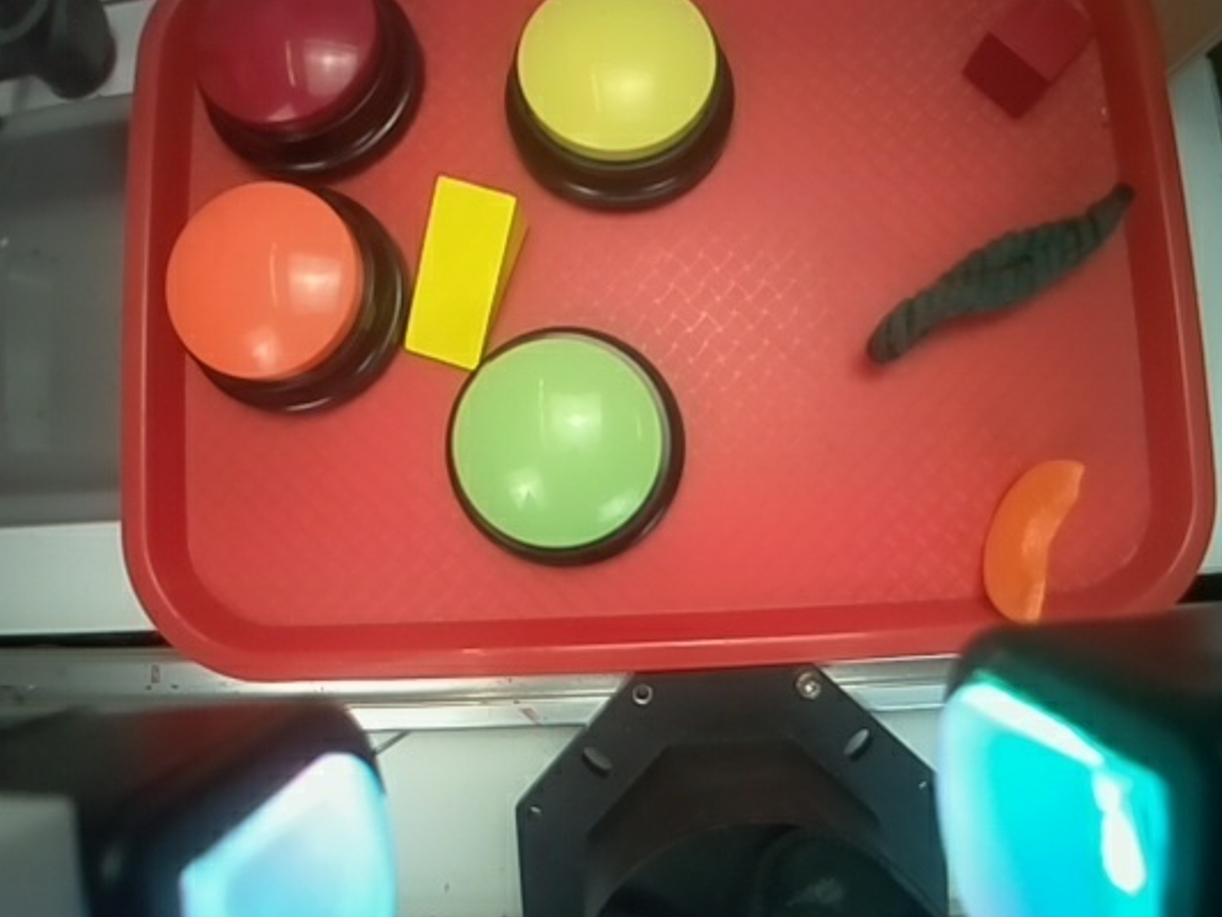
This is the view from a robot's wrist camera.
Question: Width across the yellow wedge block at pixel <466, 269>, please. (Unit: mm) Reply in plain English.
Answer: Roughly 35 mm.

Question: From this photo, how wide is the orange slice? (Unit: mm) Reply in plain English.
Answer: It's about 24 mm across.

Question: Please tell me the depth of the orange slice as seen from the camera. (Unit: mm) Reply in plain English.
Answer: I'd estimate 284 mm.

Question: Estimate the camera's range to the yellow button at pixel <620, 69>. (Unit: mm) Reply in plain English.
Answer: Close to 278 mm.

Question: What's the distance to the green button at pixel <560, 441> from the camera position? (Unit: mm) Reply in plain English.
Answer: Roughly 258 mm from the viewpoint.

